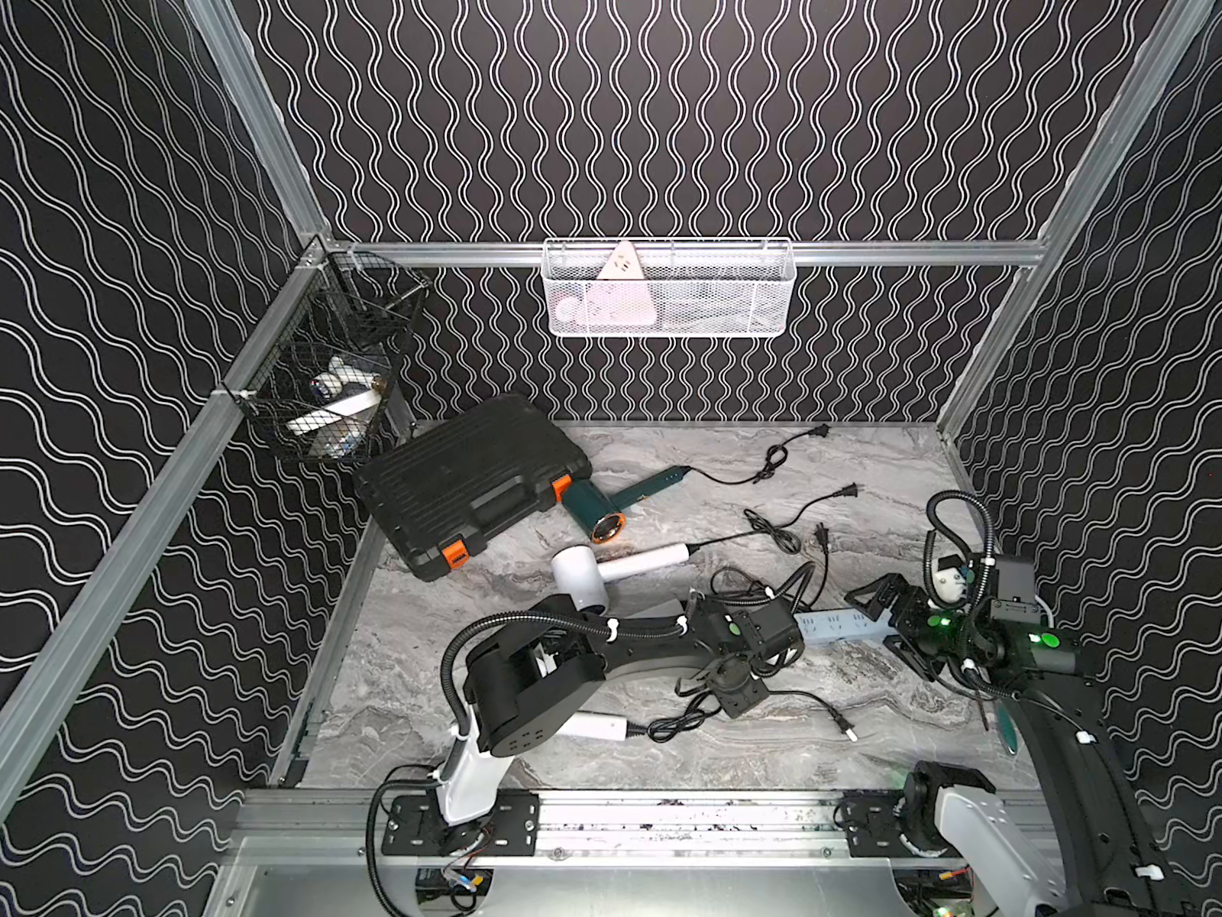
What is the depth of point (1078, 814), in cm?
44.8
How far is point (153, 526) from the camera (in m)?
0.59
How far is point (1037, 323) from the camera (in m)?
1.00
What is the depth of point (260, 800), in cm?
79.1
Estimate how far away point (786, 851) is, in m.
0.75
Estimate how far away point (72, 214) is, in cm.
53.1
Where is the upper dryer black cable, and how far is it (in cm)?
(781, 534), 103.7 cm
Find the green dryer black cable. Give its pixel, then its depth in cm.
(777, 455), 117.4 cm
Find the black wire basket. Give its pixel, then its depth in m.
(316, 383), 0.854 m
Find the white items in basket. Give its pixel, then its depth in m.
(347, 398), 0.775 m
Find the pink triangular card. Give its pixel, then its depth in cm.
(620, 295), 87.4 cm
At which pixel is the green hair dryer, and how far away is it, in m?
(602, 514), 0.993 m
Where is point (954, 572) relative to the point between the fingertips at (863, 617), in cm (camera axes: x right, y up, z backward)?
9.2, 7.2, 6.5
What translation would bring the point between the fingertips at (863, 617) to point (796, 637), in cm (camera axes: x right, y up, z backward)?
-11.5, -0.6, 8.4
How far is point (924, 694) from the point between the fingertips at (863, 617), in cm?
19.7
